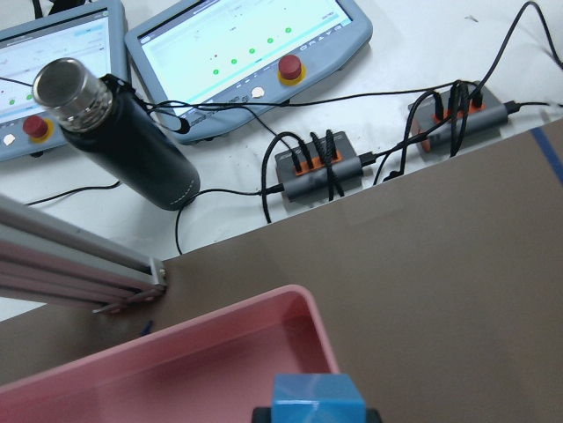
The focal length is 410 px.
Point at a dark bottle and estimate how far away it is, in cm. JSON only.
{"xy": [123, 150], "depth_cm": 38.1}
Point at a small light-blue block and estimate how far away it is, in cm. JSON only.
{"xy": [317, 402], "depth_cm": 14.5}
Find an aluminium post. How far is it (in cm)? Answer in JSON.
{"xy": [79, 265], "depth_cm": 26.3}
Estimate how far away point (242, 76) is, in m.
0.541
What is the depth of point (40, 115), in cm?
56.4
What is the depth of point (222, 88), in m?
0.541
